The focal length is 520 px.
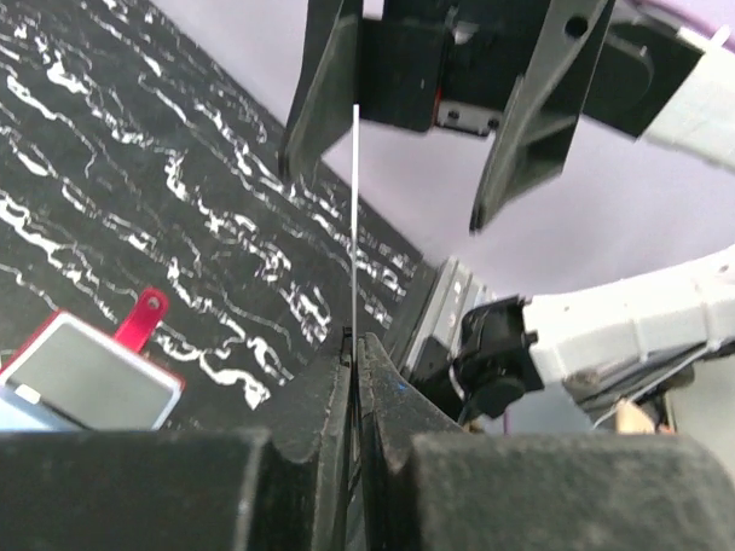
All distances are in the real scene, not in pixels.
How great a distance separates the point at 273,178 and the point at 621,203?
17.36 inches

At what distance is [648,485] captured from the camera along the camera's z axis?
3.2 centimetres

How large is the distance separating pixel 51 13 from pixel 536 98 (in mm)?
576

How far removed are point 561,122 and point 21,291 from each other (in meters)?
0.36

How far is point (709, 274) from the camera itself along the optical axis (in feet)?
1.34

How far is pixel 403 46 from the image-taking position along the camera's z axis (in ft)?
0.78

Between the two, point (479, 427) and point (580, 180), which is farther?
point (580, 180)

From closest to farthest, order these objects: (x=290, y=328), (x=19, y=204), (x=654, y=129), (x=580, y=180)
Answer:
(x=654, y=129)
(x=19, y=204)
(x=290, y=328)
(x=580, y=180)

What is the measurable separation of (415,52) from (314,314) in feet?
1.09

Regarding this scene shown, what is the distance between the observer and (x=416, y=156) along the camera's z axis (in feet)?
2.31

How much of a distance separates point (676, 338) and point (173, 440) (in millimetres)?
463

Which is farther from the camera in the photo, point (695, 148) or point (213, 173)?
point (213, 173)

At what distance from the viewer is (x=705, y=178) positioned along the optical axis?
0.63 metres

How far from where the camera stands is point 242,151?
2.026 ft

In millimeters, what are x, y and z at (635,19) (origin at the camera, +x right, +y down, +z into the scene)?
(142, -135, 276)

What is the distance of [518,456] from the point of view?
0.108 feet

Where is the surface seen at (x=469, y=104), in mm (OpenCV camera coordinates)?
(49, -82, 251)

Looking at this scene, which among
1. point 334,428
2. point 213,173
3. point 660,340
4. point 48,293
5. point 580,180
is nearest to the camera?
point 334,428

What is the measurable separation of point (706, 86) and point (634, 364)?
21.32 inches

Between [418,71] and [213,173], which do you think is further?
[213,173]

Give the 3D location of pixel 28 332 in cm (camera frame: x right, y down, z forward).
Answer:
(-22.6, 3.8, 34.2)

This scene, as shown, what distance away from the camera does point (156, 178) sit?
50.2 centimetres

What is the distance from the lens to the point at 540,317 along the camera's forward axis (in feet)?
1.50
